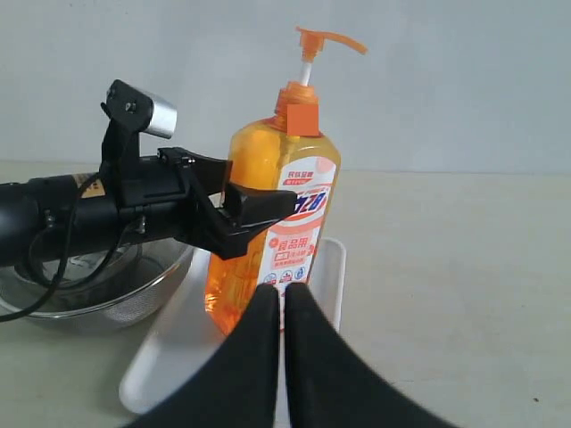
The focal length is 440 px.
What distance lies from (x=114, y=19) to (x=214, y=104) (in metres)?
0.196

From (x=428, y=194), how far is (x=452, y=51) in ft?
0.680

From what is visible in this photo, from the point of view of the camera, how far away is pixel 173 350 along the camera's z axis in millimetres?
457

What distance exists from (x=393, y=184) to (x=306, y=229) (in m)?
0.369

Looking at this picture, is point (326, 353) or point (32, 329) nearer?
point (326, 353)

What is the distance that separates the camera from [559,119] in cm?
63.5

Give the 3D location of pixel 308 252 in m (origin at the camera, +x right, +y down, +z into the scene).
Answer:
(0.022, 0.052, 0.397)

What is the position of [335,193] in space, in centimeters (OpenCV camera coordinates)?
(8.3, -0.4, 69.8)

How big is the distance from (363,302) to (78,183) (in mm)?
329

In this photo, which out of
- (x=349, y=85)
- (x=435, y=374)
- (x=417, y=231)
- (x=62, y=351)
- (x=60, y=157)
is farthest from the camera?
(x=60, y=157)

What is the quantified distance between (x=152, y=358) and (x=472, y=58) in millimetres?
555

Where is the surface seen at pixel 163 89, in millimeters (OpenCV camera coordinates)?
(-201, -178, 740)

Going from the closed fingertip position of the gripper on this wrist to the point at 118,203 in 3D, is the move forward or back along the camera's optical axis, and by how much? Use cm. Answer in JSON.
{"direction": "forward", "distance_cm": 17.2}

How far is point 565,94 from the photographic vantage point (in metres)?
0.614

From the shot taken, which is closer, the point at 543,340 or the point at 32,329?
the point at 543,340

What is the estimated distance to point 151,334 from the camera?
47.0 cm

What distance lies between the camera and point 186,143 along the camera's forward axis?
31.24 inches

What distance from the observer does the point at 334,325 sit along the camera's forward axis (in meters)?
0.465

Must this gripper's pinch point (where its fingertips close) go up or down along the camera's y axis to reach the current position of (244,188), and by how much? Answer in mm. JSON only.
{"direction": "up", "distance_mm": 37}

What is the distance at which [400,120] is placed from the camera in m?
0.686

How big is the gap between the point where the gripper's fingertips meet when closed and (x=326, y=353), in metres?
0.040

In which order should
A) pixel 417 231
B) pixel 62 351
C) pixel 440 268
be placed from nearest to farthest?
pixel 62 351 < pixel 440 268 < pixel 417 231

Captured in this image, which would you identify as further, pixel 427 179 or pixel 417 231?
pixel 427 179

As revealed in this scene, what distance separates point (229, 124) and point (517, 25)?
17.51 inches

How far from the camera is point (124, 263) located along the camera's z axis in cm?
49.4

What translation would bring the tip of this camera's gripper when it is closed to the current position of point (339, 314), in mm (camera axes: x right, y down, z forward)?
(61, 97, 356)

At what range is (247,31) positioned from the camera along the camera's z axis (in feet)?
2.146
